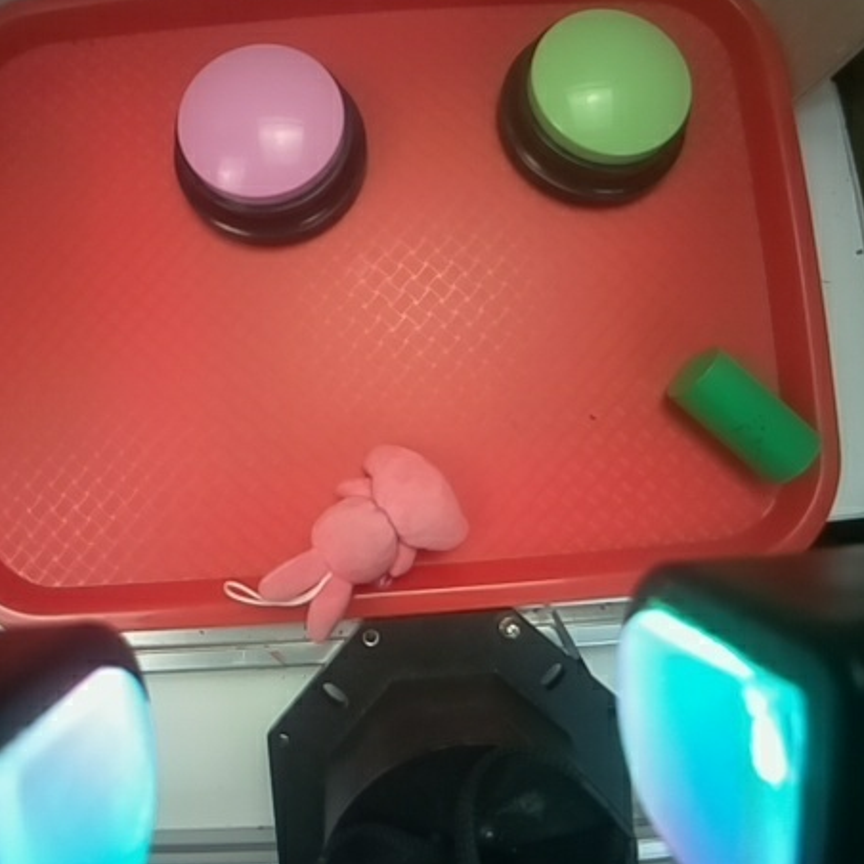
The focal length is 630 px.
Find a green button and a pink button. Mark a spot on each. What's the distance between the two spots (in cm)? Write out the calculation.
Green button: pixel (608, 75), depth: about 26.0 cm
Pink button: pixel (260, 113), depth: about 25.6 cm
Difference in the image plane: about 14.8 cm
Depth difference = 26.0 - 25.6 = 0.4 cm
Straight-line distance = sqrt(difference in the image plane^2 + depth difference^2) = sqrt(14.8^2 + 0.4^2) = 14.8 cm
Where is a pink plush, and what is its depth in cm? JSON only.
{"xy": [396, 511], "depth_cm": 25.0}
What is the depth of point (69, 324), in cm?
28.0
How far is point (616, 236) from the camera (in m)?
0.29
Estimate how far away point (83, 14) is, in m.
0.27
